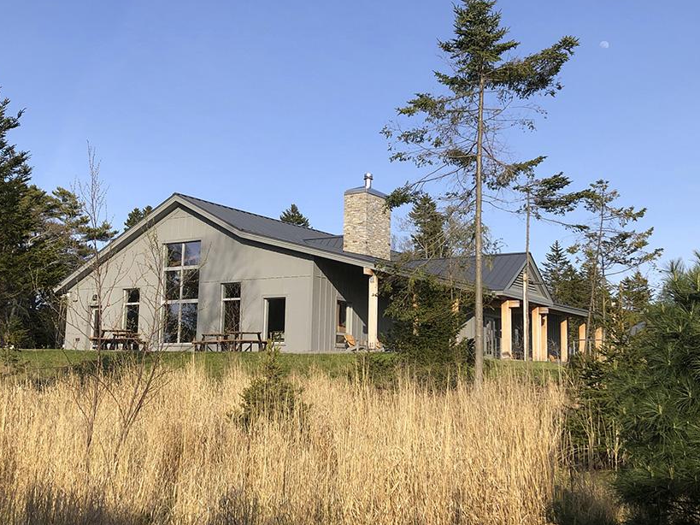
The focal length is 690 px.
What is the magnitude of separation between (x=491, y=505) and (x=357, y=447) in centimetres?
125

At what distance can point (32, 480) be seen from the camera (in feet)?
18.8

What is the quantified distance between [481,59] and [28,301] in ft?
102

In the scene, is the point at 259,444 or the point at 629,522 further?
the point at 259,444

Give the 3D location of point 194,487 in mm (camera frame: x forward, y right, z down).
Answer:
(5424, -1230, 1781)

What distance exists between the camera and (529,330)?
28.5 m

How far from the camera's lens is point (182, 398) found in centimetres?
889

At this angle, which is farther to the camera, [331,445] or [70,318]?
[70,318]

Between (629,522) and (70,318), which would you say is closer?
(629,522)

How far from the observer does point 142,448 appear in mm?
6473

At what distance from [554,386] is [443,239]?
5152 millimetres

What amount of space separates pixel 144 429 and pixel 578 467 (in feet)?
14.7

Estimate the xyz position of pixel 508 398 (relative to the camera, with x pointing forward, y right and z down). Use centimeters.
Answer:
(745, 171, 148)

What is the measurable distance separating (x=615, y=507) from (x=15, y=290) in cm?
1389

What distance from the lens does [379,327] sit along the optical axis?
70.2ft

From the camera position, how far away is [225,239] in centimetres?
2159

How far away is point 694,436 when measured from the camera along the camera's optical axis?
3396mm

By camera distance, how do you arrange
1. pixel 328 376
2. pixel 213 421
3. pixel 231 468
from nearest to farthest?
pixel 231 468, pixel 213 421, pixel 328 376

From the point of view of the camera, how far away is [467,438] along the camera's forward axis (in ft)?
20.6

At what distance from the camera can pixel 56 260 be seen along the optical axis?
52.5 feet

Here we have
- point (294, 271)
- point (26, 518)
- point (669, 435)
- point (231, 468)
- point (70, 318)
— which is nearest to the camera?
point (669, 435)

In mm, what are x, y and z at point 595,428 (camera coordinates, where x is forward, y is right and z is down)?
(7258, 2591, 1756)

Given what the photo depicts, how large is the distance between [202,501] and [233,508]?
291 mm
